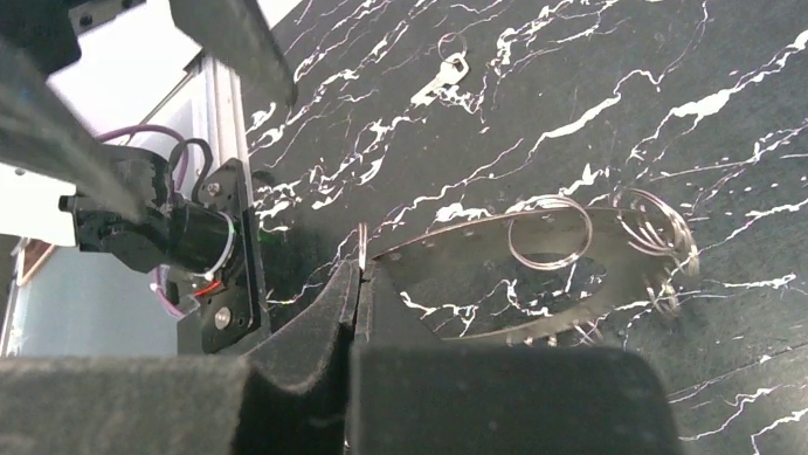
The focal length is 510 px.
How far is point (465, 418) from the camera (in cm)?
3.1
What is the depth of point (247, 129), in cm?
55.1
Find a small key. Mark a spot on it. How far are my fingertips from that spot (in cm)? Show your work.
Where the fingertips would meet: at (362, 272), depth ≈ 14.9 cm
Small key: at (455, 69), depth ≈ 39.2 cm
Ahead = object depth − fingertip depth = 39.2 − 14.9 = 24.3 cm
Right of the fingertips ≈ 5.9 cm
Down from the fingertips ≈ -12.8 cm
Distance = √(ahead² + right² + down²) = √(24.3² + 5.9² + (-12.8)²) = 28.1 cm
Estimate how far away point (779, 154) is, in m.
0.244
